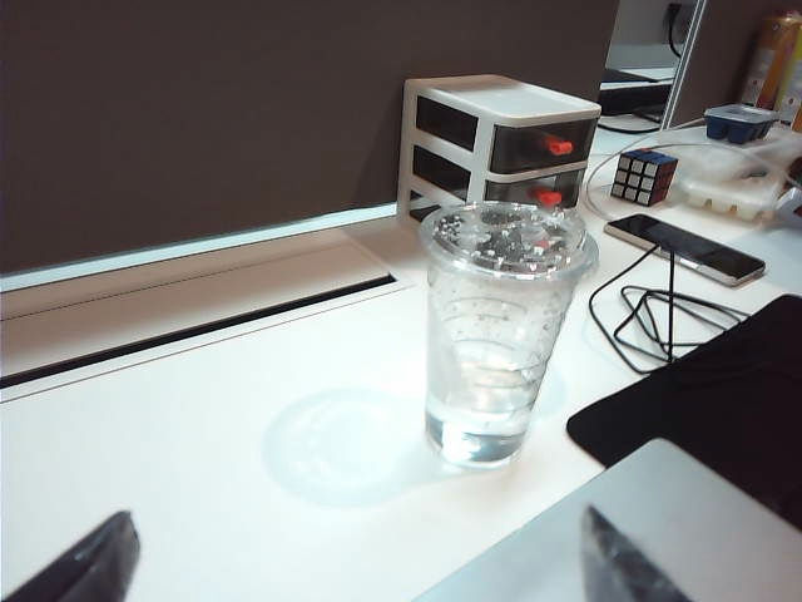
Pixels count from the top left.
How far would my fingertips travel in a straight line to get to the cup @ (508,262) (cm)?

Estimated at 19.8 cm.

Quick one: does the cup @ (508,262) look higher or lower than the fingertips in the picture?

The cup @ (508,262) is higher in the picture.

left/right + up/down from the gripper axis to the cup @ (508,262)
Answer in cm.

It's 5.4 cm right and 3.8 cm down.

